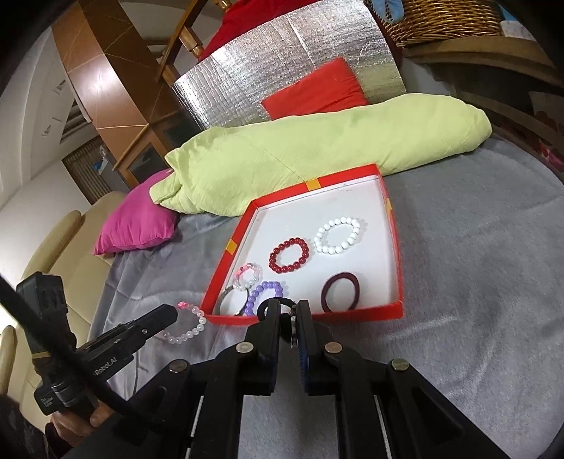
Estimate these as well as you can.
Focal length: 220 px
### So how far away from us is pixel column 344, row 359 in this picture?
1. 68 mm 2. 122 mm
1.

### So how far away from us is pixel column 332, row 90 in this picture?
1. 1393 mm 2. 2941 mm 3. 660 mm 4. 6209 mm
3.

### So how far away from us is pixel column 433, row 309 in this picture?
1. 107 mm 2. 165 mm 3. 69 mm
2.

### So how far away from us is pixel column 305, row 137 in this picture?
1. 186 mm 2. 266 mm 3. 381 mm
3.

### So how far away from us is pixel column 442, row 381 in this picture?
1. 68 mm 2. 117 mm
2.

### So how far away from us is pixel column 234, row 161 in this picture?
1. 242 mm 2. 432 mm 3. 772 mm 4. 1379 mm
2.

